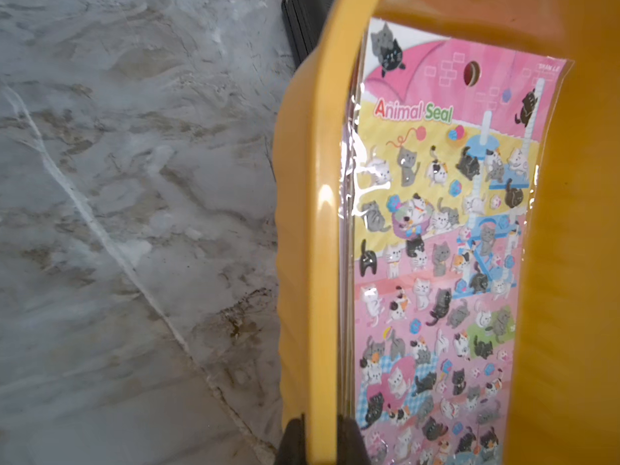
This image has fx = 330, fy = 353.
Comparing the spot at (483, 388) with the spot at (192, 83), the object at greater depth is the spot at (192, 83).
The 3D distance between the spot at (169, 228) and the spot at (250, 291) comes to 0.066 meters.
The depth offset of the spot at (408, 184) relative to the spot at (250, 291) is -0.106 meters.
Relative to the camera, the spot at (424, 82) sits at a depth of 0.121 meters.
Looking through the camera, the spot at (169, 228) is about 0.229 meters away.
